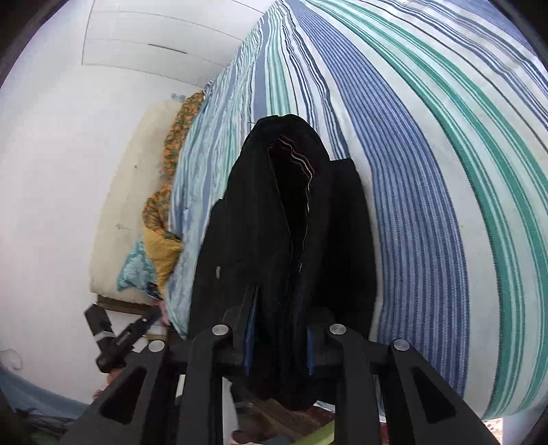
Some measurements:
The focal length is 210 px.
the pants seen at 274,219 camera range - 113 millimeters
the spot at pixel 321,162 camera distance - 109 millimeters
depth difference (the spot at pixel 170,110 farther than the spot at pixel 176,317) - 743 millimeters
closer one (the spot at pixel 222,89, the spot at pixel 400,299) - the spot at pixel 400,299
distance from camera to the spot at pixel 175,284 - 806 millimeters
depth of the spot at pixel 434,168 - 96 millimeters
